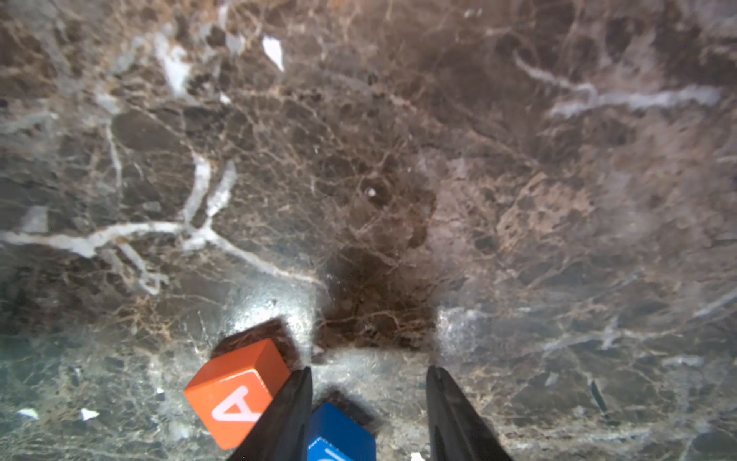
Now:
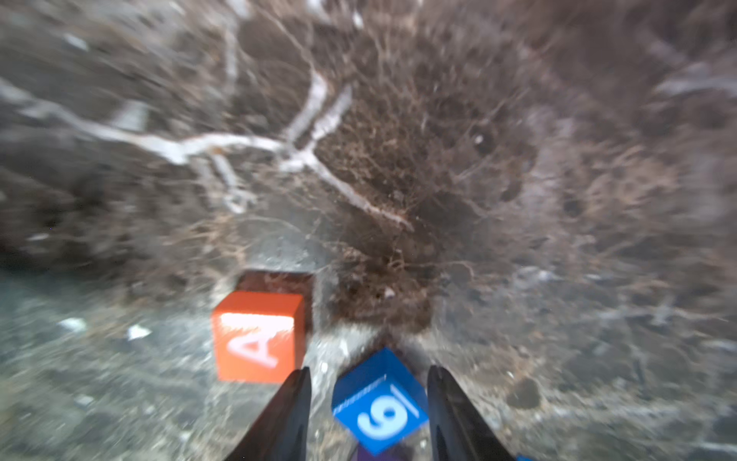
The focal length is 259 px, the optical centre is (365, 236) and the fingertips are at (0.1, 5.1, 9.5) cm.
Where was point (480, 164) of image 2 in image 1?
[379, 216]
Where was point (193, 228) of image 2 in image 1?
[116, 313]
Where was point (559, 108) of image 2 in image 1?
[447, 150]
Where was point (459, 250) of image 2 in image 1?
[378, 301]
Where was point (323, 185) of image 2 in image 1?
[228, 257]
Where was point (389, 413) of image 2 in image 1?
out of view
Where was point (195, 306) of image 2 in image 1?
[135, 384]
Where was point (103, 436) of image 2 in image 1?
out of view
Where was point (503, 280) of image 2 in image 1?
[430, 324]
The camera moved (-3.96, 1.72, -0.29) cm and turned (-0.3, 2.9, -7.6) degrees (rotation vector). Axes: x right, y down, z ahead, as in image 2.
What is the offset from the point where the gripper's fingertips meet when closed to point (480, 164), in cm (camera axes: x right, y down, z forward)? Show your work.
In image 1: (379, 216)
Lens distortion: small
Corrected for the turn = (379, 216) rotated by (0.3, -2.9, 7.6) degrees = (369, 216)
Parallax in x = 369 - 480 = -111 px
Pixels from centre = 369 - 365 = 4 px
Depth = (focal length * move right - pixels from centre * move ahead) / parallax = (259 * (-3.96) - 4 * (-0.29)) / (-111) = (-1025.64 - (-1.16)) / (-111) = -1024.48 / (-111) = 9.2 cm
Right of the camera ~ 4.1 cm
Down from the camera ~ -2.4 cm
Offset = (right, down, depth) - fingertips = (4.1, -2.4, 9.2) - (0.1, 5.1, 9.5) = (4.0, -7.5, -0.3) cm
Between the fingers? no
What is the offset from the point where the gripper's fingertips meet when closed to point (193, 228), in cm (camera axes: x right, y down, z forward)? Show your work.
In image 1: (116, 313)
Lens distortion: small
Corrected for the turn = (116, 313) rotated by (0.3, -2.9, 7.6) degrees = (81, 279)
Parallax in x = 81 - 193 = -112 px
Pixels from centre = 81 - 365 = -284 px
Depth = (focal length * move right - pixels from centre * move ahead) / parallax = (259 * (-3.96) - (-284) * (-0.29)) / (-112) = (-1025.64 - 82.36) / (-112) = -1108 / (-112) = 9.9 cm
Right of the camera = (x - centre x) * depth / focal length = (193 - 365) * 9.9 / 259 = -6.6 cm
Down from the camera = (y - centre y) * depth / focal length = (228 - 236) * 9.9 / 259 = -0.3 cm
Offset = (right, down, depth) - fingertips = (-6.6, -0.3, 9.9) - (0.1, 5.1, 9.5) = (-6.7, -5.4, 0.4) cm
Between the fingers? no
